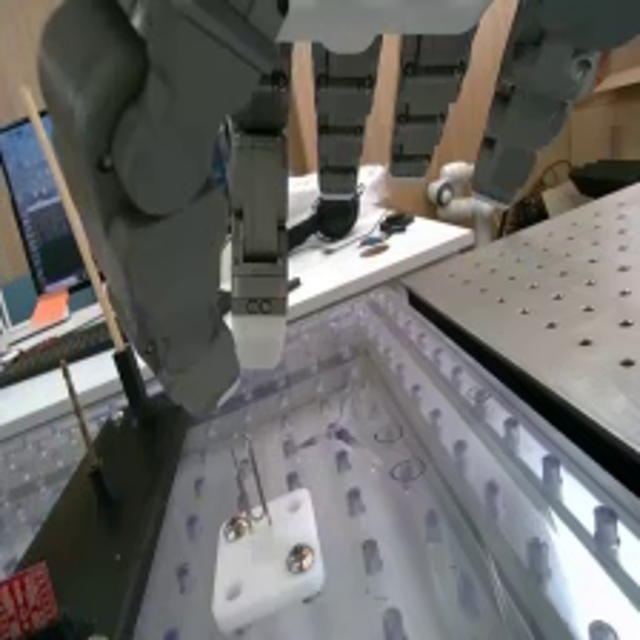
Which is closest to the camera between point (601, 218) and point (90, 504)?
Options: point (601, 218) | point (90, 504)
point (90, 504)
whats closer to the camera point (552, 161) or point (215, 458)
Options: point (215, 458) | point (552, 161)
point (215, 458)
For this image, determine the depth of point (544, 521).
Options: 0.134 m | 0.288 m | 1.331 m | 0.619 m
0.134 m
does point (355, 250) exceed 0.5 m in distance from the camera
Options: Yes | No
Yes
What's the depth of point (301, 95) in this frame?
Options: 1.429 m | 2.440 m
2.440 m
